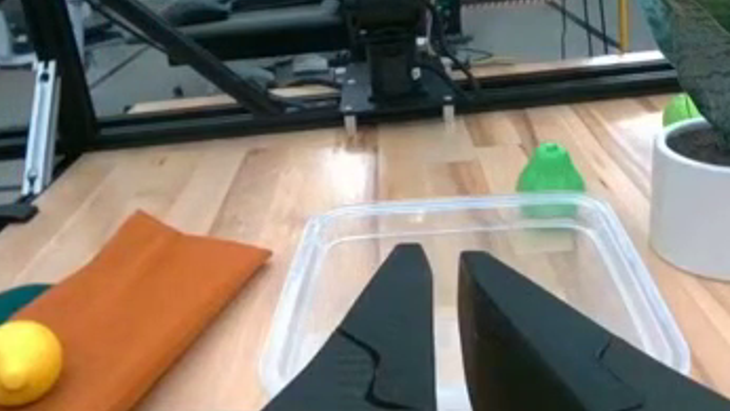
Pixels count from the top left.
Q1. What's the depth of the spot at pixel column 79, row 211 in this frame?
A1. 622 millimetres.

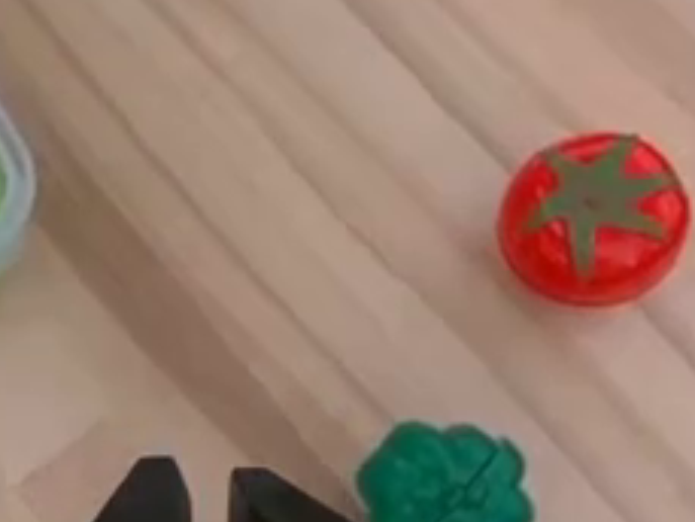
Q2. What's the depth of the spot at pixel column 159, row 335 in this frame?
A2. 353 millimetres.

